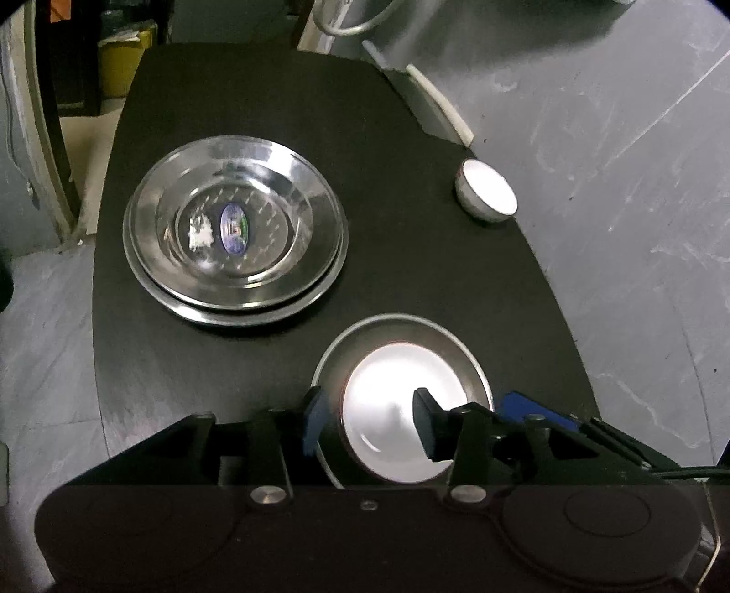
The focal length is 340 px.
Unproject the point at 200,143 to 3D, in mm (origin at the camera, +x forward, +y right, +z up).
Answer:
(225, -136, 138)

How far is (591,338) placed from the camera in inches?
14.22

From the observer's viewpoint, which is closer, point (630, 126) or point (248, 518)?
point (248, 518)

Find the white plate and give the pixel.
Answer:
(393, 383)

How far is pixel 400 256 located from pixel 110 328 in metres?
0.25

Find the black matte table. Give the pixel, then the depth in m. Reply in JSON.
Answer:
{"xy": [410, 256], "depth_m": 0.315}

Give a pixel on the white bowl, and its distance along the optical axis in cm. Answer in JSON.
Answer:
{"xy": [486, 196], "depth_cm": 36.7}

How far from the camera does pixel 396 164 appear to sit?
0.37 meters

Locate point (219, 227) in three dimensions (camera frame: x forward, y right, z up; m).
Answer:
(0.236, -0.114, 0.067)

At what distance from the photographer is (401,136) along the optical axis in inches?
15.68

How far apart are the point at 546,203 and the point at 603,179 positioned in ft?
0.30

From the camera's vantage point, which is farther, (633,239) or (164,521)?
(633,239)

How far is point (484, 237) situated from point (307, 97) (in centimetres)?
28.0

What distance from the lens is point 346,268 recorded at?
278 millimetres

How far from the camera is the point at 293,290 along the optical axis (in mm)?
215

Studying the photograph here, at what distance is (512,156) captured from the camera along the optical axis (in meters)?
0.41

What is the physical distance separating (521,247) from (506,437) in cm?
37.5

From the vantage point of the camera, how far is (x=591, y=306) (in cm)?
35.6

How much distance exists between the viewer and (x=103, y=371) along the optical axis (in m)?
0.17

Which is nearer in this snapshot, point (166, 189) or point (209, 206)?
point (166, 189)
